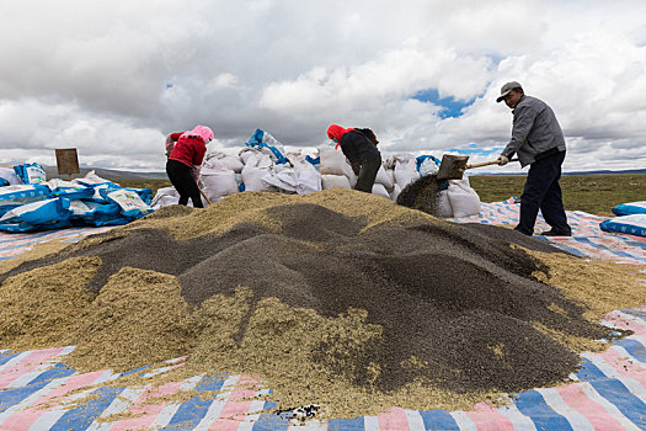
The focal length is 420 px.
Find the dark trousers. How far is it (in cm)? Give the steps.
Location: (544, 196)
Endpoints: (530, 235), (549, 155)
Size in pixels = sqrt((549 - 530)^2 + (235 - 155)^2) = 82 px
Actual size ≈ 92.0 cm
Depth = focal length * actual size / size in pixels = 420 * 92.0 / 82 = 471.2 cm
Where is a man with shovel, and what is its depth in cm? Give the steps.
Location: (539, 159)
Endpoints: (519, 84), (550, 235)
Size in pixels = sqrt((550 - 519)^2 + (235 - 84)^2) = 154 px
Actual size ≈ 172.6 cm
Depth = focal length * actual size / size in pixels = 420 * 172.6 / 154 = 470.7 cm
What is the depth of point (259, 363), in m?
2.122
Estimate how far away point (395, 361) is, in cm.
215.1
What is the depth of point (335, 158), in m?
6.590
